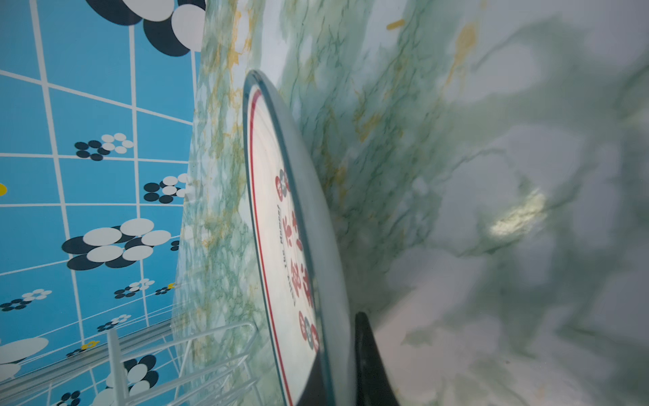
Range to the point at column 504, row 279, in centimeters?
Estimated at 8.9 cm.
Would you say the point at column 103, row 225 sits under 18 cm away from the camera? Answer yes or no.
no
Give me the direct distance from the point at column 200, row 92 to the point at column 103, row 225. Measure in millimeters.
It comes to 365 mm.
